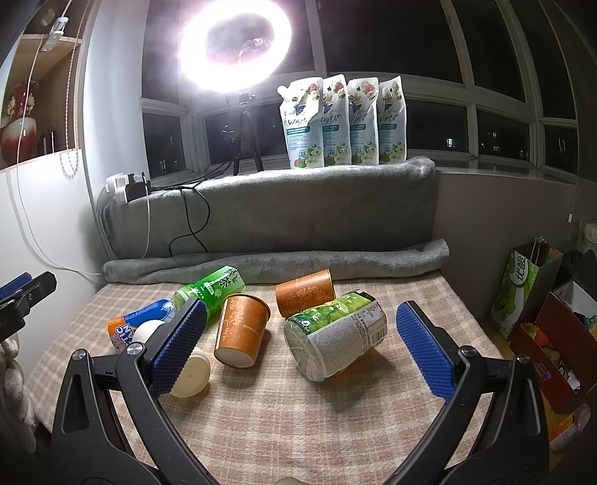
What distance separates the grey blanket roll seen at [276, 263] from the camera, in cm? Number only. 43.3
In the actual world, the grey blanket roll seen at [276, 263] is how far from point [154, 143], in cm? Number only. 91.1
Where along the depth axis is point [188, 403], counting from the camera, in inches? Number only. 7.7
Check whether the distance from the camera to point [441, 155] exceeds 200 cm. Nope.
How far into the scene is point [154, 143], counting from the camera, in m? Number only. 0.862
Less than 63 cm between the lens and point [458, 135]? Nope.
